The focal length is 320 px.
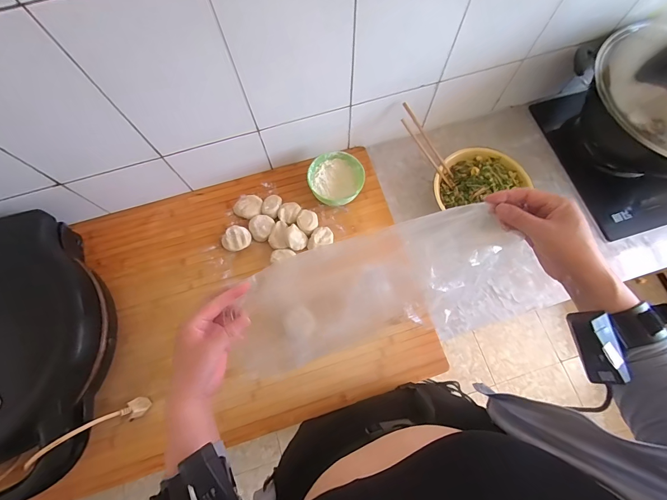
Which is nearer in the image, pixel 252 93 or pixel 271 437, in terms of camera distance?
pixel 252 93

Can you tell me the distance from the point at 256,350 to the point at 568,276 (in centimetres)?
54.7

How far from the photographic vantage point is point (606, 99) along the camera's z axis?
2.090 feet

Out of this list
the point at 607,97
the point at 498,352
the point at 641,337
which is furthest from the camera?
the point at 498,352

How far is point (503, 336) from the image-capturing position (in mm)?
1441

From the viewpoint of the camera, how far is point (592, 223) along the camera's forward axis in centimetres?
79.4

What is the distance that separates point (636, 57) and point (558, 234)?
1.896 feet

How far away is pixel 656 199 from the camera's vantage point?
99.1 cm

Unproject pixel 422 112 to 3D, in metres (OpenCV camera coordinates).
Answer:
(0.217, -0.335, 0.782)

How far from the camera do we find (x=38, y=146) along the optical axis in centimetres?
55.3

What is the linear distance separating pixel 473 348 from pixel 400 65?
1.180 meters

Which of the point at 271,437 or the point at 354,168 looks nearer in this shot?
the point at 354,168

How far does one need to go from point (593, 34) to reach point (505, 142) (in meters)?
0.271

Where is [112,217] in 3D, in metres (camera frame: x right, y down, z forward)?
(-0.539, -0.080, 0.782)

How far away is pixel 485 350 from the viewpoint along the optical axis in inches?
55.31

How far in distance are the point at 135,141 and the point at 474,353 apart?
55.78 inches

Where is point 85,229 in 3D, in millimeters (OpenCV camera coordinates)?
(-591, -49, 764)

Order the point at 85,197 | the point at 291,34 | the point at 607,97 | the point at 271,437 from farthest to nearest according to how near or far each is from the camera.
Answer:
1. the point at 271,437
2. the point at 85,197
3. the point at 607,97
4. the point at 291,34

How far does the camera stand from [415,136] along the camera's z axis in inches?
28.04

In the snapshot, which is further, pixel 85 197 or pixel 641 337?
pixel 85 197

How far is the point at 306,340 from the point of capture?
0.670 m

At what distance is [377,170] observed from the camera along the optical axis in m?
0.833

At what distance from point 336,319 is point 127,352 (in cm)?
43.7
